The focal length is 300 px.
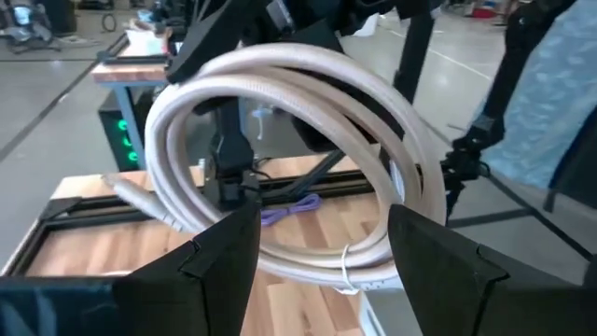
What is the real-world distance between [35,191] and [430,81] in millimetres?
4069

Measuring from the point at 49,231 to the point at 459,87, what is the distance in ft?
13.476

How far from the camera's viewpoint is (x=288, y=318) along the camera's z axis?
0.484m

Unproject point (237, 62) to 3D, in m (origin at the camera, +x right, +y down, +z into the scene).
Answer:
(-0.022, -0.038, 0.105)

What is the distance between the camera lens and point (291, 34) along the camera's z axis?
0.160 m

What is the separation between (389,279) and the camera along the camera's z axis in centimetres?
13.6

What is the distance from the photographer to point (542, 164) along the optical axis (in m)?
2.102

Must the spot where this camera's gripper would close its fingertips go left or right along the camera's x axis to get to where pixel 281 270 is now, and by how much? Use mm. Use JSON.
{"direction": "left", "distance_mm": 20}

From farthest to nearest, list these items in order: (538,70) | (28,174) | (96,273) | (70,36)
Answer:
(70,36), (28,174), (538,70), (96,273)

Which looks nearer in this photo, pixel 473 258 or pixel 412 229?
pixel 473 258

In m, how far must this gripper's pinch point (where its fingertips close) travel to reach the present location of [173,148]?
0.078

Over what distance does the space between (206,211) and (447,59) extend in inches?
197.09

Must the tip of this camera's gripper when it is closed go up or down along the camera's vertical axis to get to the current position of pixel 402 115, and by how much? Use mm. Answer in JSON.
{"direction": "up", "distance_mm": 37}

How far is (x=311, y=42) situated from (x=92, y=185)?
767 millimetres

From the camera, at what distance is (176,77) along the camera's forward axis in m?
0.118

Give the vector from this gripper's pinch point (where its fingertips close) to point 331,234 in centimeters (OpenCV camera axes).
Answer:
(5.5, 11.6, 52.9)

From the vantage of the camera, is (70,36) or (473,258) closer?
(473,258)

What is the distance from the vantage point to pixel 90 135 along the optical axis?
257.1 centimetres

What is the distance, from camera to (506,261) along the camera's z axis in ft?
0.217

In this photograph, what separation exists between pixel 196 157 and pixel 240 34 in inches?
83.64

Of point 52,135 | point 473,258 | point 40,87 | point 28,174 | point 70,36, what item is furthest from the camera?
point 70,36

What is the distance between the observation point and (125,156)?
198.2 cm

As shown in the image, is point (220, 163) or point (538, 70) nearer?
point (220, 163)

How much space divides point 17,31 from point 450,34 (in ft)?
21.106

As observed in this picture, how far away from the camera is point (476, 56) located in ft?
13.495

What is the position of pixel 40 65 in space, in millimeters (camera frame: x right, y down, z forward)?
(-3384, -1363, 3892)

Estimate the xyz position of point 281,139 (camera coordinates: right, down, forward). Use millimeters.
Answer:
(-143, -230, 2250)
